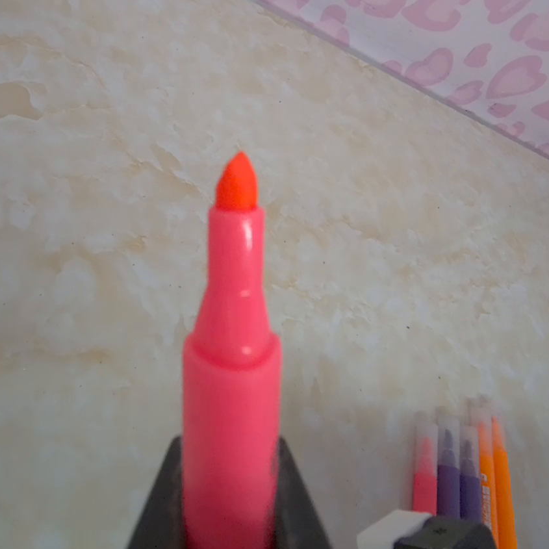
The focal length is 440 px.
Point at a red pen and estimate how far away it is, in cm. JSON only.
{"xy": [230, 357], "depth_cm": 6.0}
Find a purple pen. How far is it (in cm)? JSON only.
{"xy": [447, 422], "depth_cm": 36.2}
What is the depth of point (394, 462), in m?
0.33
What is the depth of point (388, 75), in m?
0.58
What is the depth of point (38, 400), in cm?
23.5
